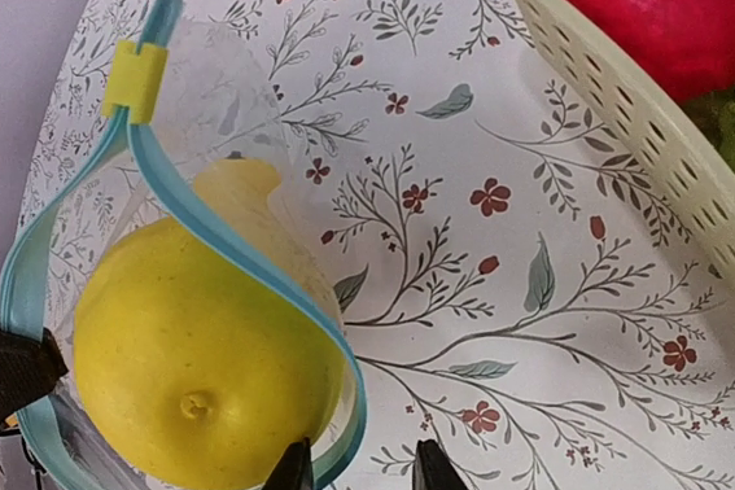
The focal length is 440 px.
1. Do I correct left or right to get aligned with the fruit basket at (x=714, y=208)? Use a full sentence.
To line up with the fruit basket at (x=714, y=208), the gripper must shift right.
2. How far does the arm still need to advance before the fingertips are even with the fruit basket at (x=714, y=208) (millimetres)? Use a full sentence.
To be level with the fruit basket at (x=714, y=208), the gripper must still advance 30 mm.
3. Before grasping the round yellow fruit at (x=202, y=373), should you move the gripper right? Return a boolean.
false
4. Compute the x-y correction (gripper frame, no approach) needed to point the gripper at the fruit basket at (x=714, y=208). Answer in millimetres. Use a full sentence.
The sideways and vertical offset from the gripper's axis to the fruit basket at (x=714, y=208) is 103 mm to the right and 51 mm up.
